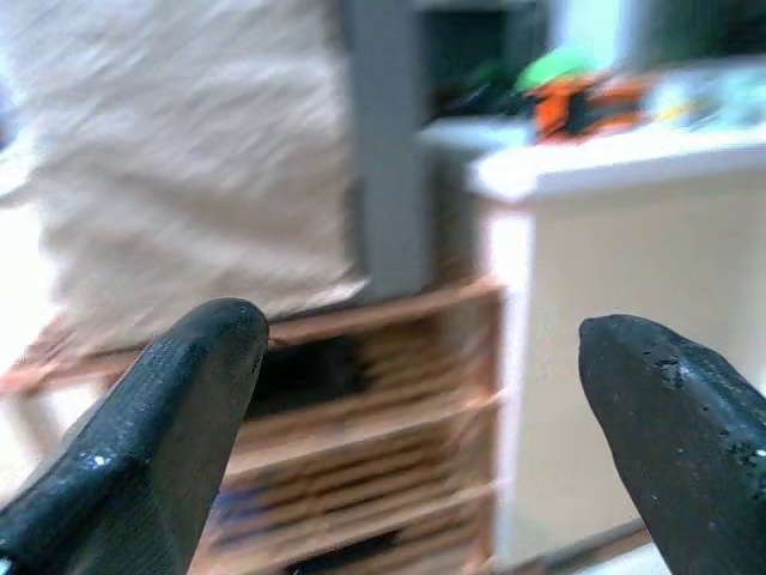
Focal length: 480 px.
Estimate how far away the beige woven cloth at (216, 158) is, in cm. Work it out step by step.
True size ≈ 30.0 cm
Edges: (30, 176), (346, 147)
Size in the image = √((346 - 30)² + (176 - 147)²) = 317 px
Distance = focal length × true size / size in the image = 480 × 30.0 / 317 = 45.4 cm
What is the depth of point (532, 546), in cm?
85.8
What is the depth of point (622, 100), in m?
0.847
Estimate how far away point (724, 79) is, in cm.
80.5
